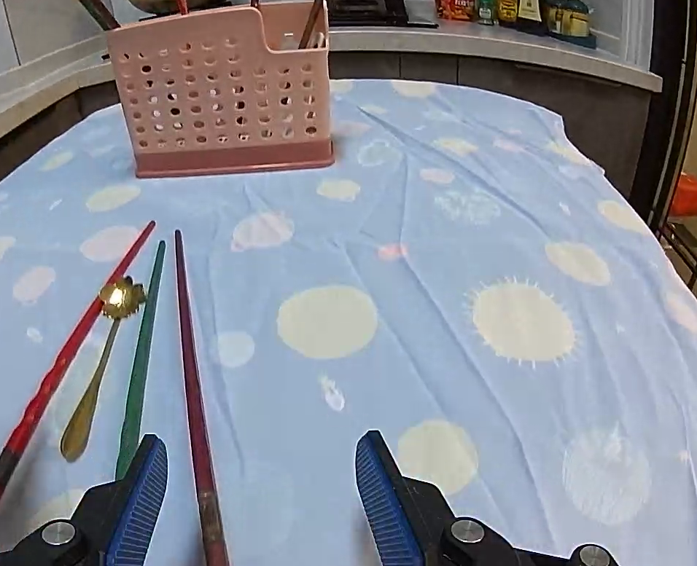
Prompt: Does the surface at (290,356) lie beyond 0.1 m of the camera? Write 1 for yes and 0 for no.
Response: 1

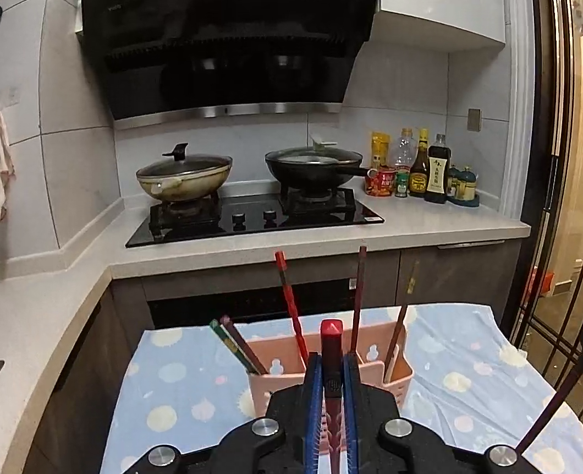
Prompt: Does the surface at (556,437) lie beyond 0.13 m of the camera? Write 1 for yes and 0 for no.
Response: 1

